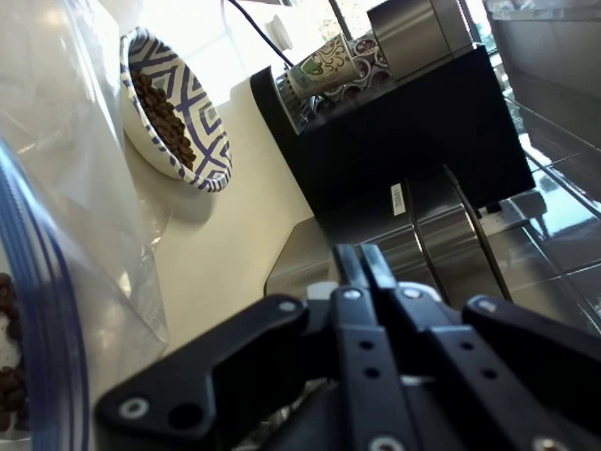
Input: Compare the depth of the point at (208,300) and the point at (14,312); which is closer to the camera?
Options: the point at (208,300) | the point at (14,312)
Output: the point at (14,312)
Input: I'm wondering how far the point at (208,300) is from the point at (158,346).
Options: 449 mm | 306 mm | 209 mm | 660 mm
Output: 209 mm
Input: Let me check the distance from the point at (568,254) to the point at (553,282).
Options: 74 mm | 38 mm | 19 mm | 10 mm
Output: 74 mm
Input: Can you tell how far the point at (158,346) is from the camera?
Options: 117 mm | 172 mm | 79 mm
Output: 172 mm
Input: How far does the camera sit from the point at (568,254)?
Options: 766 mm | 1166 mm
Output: 766 mm
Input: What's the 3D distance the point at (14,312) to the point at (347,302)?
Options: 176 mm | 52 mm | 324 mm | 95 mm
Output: 176 mm
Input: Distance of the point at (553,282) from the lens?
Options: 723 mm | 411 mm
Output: 723 mm
